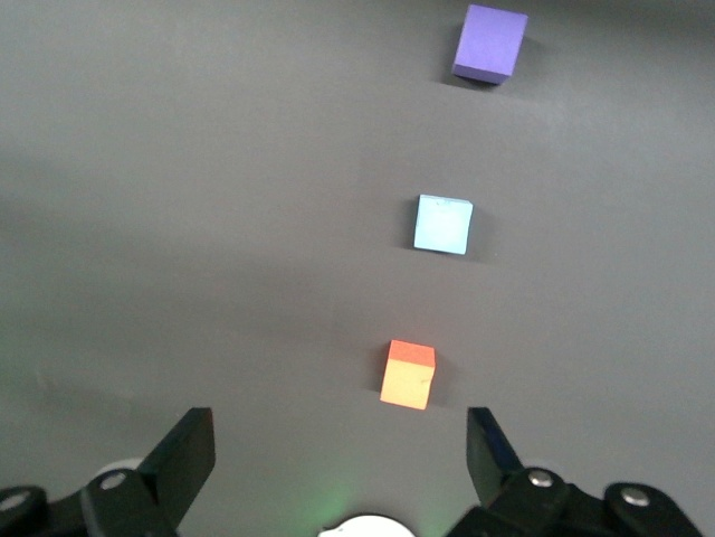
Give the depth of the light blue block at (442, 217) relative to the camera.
19.8 inches
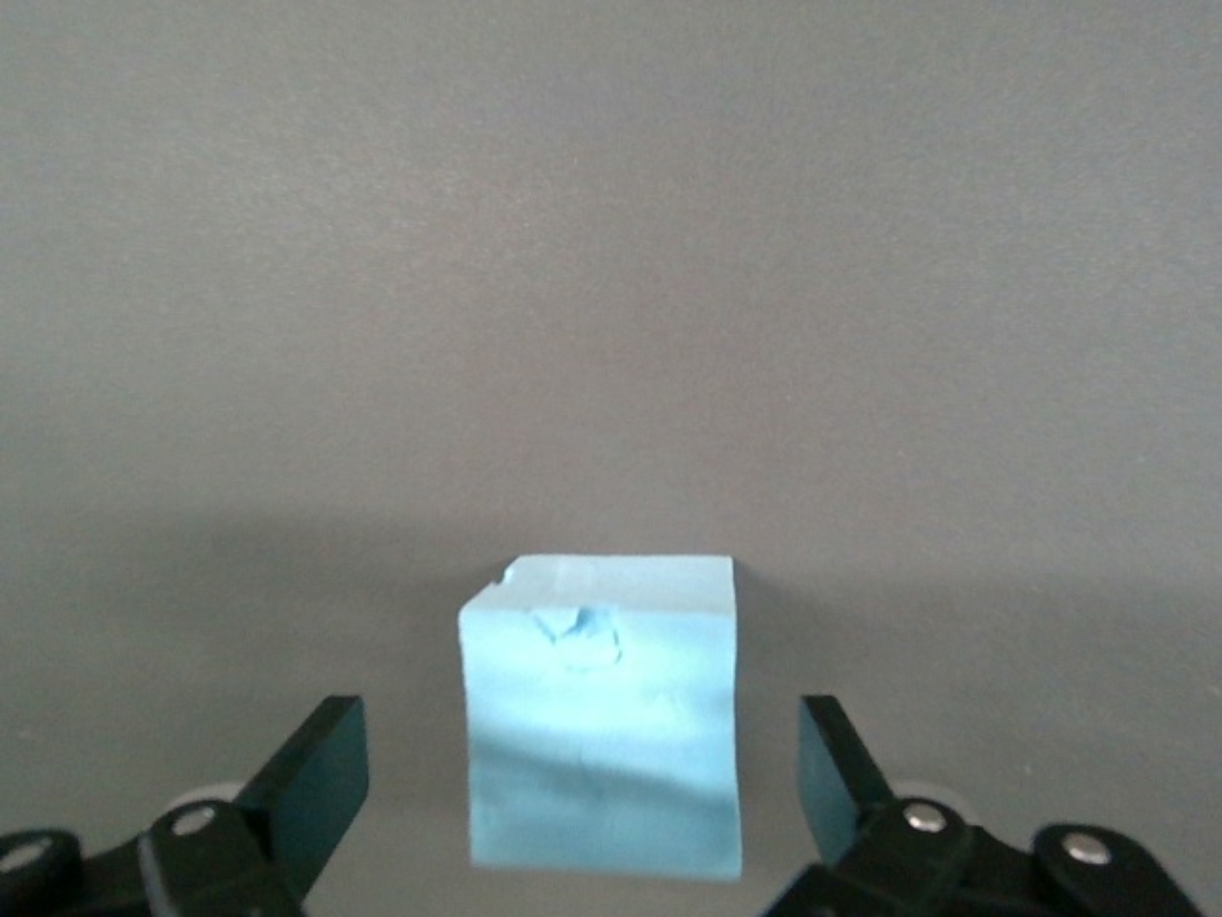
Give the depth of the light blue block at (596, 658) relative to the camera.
6.2 inches
